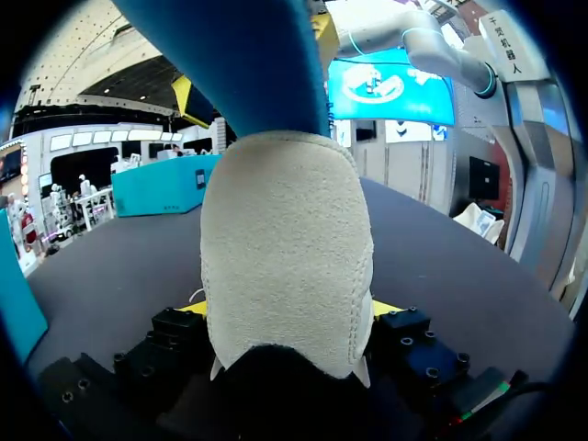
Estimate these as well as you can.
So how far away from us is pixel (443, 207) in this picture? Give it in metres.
Roughly 1.528 metres.
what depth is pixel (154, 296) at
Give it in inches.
6.0 inches or so.
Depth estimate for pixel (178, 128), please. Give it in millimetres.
It's roughly 5545 millimetres from the lens.
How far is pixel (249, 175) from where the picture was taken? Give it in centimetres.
Its depth is about 5.7 centimetres.
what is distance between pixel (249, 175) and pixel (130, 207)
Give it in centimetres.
It's about 59.3 centimetres.
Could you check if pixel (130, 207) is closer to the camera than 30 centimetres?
nope
